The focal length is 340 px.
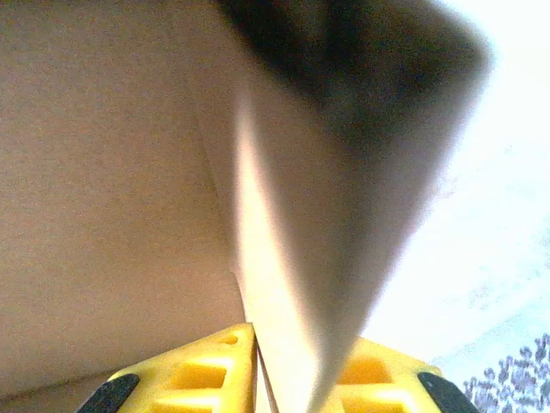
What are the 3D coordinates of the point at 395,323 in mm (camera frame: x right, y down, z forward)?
(104, 98, 289)

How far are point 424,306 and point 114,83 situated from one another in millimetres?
287

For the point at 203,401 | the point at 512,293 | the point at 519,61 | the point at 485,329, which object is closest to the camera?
the point at 203,401

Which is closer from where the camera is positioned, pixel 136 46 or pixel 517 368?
pixel 136 46

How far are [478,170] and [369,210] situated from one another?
6.4 centimetres

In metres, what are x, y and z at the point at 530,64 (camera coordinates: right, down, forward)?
(0.100, -0.057, 0.131)

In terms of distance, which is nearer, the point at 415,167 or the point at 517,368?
the point at 415,167

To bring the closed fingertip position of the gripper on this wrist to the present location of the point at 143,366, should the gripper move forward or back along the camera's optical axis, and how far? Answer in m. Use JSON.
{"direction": "back", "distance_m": 0.027}

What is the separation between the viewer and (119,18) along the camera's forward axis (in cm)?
7.4

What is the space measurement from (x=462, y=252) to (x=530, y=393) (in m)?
0.387

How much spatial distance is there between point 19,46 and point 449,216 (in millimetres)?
199

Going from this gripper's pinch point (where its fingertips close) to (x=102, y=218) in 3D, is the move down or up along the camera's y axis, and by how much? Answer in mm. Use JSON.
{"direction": "up", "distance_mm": 32}

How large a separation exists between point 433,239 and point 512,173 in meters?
0.056

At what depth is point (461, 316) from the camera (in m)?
0.363

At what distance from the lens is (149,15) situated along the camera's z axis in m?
0.076

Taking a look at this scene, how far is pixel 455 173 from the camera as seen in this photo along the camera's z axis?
16.3 centimetres

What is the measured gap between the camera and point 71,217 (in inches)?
4.08

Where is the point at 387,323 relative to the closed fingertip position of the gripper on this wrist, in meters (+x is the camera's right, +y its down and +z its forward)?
(0.092, 0.058, 0.185)

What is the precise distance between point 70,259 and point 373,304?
192 mm

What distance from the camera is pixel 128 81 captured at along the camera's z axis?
0.276 ft

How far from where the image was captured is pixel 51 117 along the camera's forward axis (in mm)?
83

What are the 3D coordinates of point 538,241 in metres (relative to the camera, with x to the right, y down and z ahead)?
(0.229, 0.027, 0.290)

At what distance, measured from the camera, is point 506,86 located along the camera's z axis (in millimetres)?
134

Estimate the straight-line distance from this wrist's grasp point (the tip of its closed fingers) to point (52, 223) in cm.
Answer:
7.6

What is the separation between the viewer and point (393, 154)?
140mm

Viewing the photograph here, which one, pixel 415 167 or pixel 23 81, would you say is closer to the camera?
pixel 23 81

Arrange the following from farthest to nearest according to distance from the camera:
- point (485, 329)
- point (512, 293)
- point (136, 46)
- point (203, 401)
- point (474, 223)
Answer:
point (485, 329)
point (512, 293)
point (474, 223)
point (136, 46)
point (203, 401)
